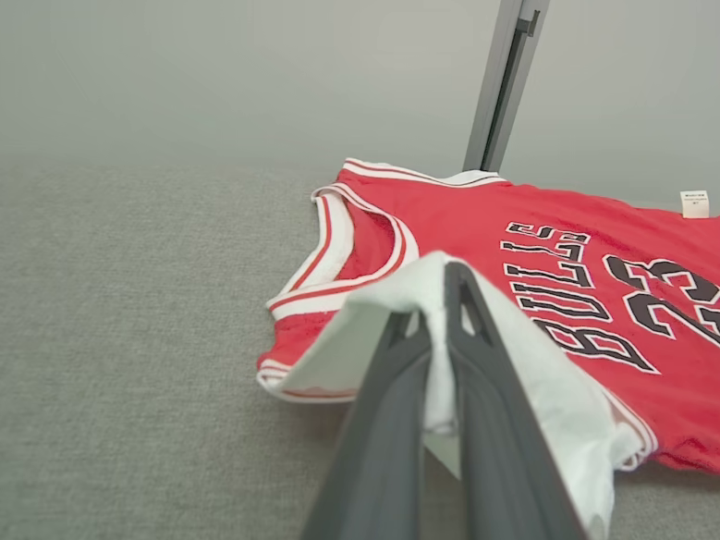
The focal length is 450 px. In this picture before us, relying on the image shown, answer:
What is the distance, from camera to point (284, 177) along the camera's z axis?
40.3 cm

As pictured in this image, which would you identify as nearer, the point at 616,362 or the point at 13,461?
the point at 13,461

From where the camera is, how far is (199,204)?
0.350 metres

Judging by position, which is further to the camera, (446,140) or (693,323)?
(446,140)

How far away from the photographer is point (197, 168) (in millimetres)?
422

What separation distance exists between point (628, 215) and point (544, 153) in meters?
0.367

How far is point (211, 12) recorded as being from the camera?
587 millimetres

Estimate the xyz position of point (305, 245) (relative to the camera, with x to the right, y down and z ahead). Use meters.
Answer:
(-0.035, -0.016, 0.310)

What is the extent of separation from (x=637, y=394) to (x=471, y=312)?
177 mm

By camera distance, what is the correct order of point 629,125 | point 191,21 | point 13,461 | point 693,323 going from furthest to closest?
point 629,125
point 191,21
point 693,323
point 13,461

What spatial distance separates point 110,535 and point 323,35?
1.922 ft

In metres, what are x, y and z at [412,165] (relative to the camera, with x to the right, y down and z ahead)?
(0.083, -0.165, 0.708)

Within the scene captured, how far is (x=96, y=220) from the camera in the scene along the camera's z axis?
12.69 inches

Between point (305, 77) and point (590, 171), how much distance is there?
48.4 cm

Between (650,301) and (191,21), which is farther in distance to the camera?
(191,21)

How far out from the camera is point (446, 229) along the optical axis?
1.100 ft

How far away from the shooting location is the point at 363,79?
0.631 metres

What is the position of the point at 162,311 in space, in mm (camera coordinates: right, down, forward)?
(-99, 21, 254)

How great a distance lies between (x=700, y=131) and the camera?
25.96 inches

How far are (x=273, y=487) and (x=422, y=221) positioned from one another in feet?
0.712

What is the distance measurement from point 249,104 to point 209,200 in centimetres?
35.2

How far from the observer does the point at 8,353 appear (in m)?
0.229

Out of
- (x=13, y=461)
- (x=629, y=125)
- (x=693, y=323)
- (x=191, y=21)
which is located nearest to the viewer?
(x=13, y=461)
